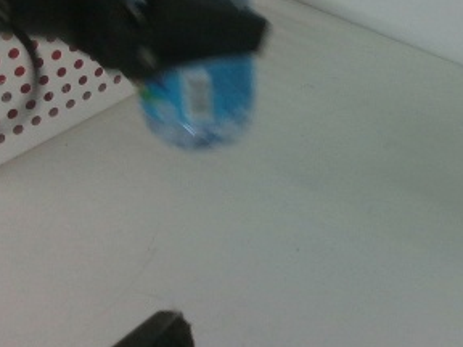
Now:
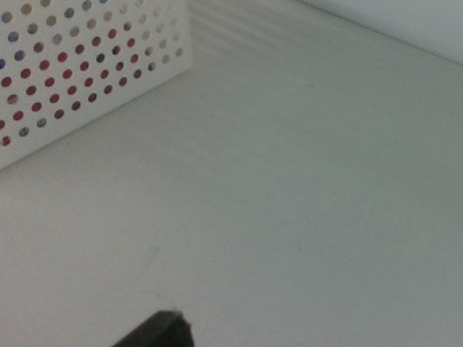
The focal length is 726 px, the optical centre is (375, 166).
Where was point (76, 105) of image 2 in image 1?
[70, 103]
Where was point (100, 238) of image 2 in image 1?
[96, 238]
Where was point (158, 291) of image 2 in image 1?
[156, 292]
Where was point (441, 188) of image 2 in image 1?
[439, 188]
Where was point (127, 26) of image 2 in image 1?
hidden
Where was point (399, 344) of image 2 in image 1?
[398, 345]
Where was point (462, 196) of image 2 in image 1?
[460, 196]
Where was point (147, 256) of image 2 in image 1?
[143, 256]
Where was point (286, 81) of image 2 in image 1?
[284, 80]
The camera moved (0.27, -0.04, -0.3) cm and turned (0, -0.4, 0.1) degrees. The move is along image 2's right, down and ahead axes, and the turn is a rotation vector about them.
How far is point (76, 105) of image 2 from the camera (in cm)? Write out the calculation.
Same point in image 1: (70, 103)
Lens distortion: small
Without the rotation = (70, 103) rotated by (0, 0.4, -0.1) degrees = (76, 104)
Parallax in y = 104 - 105 = -1 px, too small to triangulate
Depth ≈ 61.1 cm
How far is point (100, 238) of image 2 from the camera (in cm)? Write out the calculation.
Same point in image 1: (96, 238)
Lens distortion: small
Without the rotation = (96, 238) rotated by (0, 0.4, -0.1) degrees = (102, 238)
Parallax in x = 102 - 100 = 2 px, too small to triangulate
Depth ≈ 53.7 cm
